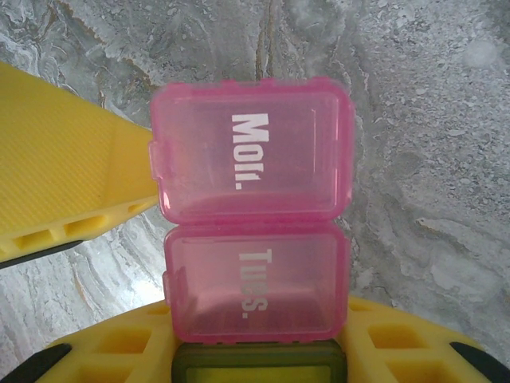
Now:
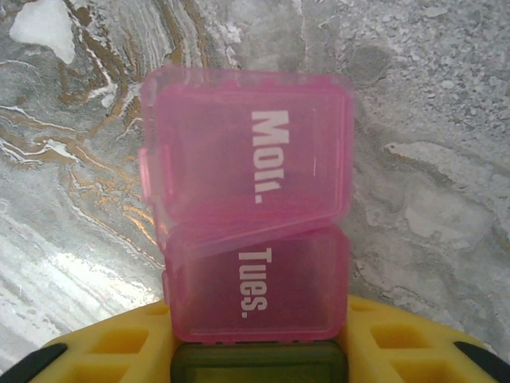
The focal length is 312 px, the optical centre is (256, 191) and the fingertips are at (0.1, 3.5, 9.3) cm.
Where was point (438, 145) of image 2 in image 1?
[457, 223]
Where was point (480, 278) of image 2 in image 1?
[492, 328]
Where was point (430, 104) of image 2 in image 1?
[452, 193]
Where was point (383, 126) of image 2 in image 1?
[416, 206]
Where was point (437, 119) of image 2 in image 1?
[457, 204]
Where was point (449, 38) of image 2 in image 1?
[466, 150]
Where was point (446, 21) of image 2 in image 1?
[464, 139]
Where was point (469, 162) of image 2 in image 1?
[482, 237]
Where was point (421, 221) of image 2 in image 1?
[443, 277]
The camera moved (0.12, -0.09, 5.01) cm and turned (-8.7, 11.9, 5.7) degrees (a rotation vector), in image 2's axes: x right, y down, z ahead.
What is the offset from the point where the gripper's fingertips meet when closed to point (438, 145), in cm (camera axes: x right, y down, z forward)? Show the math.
Same point in image 1: (457, 223)
Lens distortion: small
Without the rotation = (457, 223) rotated by (8.7, -11.9, -5.7) degrees = (375, 160)
Shift in x = 375 - 438 = -63 px
Pixels from centre = 375 - 256 = 119 px
Depth = (focal length · move right - pixels from centre · move ahead) / shift = (312 · 0.12 - 119 · 5.01) / (-63) = (37.44 - 596.19) / (-63) = -558.75 / (-63) = 8.9 cm
Right of the camera = (x - centre x) · depth / focal length = (438 - 256) · 8.9 / 312 = 5.2 cm
Down from the camera = (y - centre y) · depth / focal length = (145 - 191) · 8.9 / 312 = -1.3 cm
Offset = (right, down, depth) - fingertips = (5.2, -1.3, 8.9) - (0.1, 3.5, 9.3) = (5.1, -4.8, -0.4) cm
Between the fingers? no
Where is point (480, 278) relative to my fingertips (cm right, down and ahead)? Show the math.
Same point in image 1: (492, 328)
Lens distortion: small
Without the rotation = (492, 328) rotated by (8.7, -11.9, -5.7) degrees = (403, 245)
Shift in x = 403 - 480 = -77 px
Pixels from centre = 403 - 256 = 147 px
Depth = (focal length · move right - pixels from centre · move ahead) / shift = (312 · 0.12 - 147 · 5.01) / (-77) = (37.44 - 736.47) / (-77) = -699.03 / (-77) = 9.1 cm
Right of the camera = (x - centre x) · depth / focal length = (480 - 256) · 9.1 / 312 = 6.5 cm
Down from the camera = (y - centre y) · depth / focal length = (278 - 191) · 9.1 / 312 = 2.5 cm
Offset = (right, down, depth) - fingertips = (6.5, 2.5, 9.1) - (0.1, 3.5, 9.3) = (6.4, -1.0, -0.2) cm
Between the fingers? no
